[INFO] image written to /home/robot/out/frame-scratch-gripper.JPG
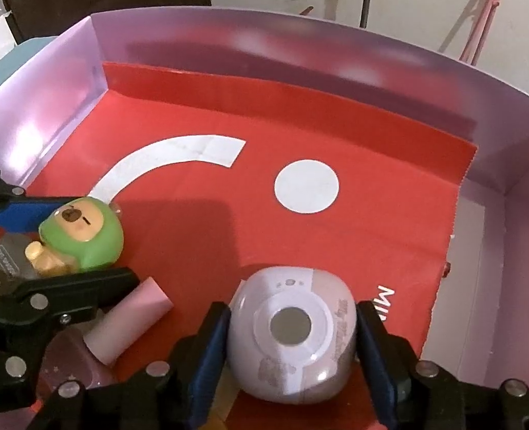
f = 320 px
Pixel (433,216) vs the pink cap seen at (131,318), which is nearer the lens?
The pink cap seen at (131,318) is closer.
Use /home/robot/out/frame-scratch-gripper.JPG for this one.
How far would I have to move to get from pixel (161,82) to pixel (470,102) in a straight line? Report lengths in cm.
Somewhere around 18 centimetres.
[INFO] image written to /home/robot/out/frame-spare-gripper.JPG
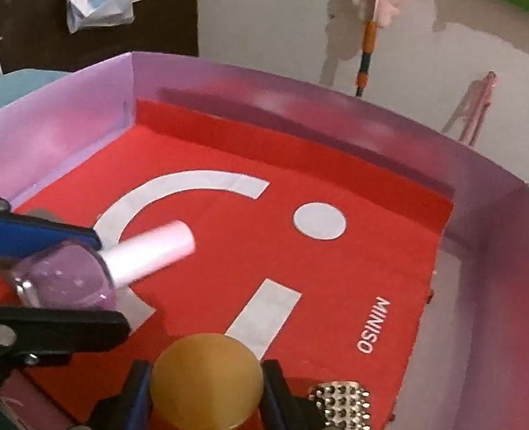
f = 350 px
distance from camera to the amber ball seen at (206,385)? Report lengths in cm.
About 10 centimetres.
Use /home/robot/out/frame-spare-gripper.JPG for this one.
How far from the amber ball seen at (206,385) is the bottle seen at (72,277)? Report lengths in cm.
Around 6 centimetres, point to point.
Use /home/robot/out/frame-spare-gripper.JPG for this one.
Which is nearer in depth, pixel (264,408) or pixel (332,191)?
Pixel (264,408), it seems.
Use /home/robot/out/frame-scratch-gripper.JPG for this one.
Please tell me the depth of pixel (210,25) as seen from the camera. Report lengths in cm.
It's 15 centimetres away.
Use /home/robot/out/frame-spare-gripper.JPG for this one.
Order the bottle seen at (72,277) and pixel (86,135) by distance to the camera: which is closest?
The bottle seen at (72,277), by the look of it.
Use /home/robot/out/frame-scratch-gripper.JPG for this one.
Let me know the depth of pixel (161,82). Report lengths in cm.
Somewhere near 19 centimetres.
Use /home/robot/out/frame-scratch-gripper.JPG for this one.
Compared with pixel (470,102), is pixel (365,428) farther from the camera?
No.
